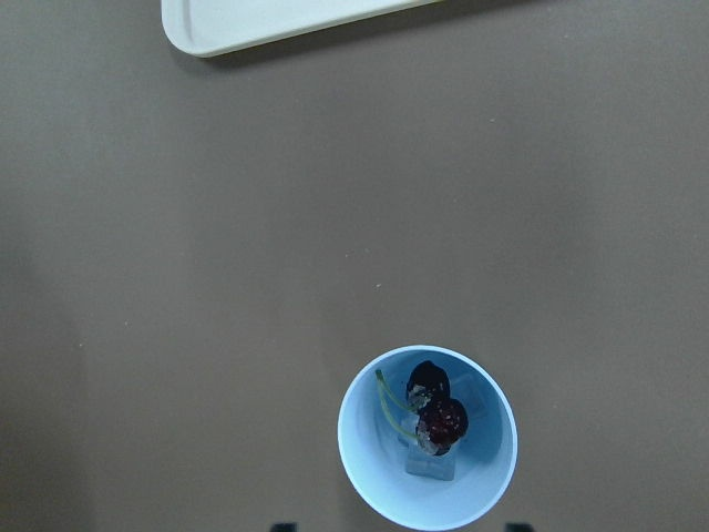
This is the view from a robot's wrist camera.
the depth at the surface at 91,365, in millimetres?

368 millimetres.

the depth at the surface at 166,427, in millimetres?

348 millimetres.

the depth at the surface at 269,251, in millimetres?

335 millimetres.

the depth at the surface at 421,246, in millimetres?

307 millimetres.

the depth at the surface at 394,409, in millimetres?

282 millimetres.

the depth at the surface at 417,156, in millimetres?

311 millimetres.

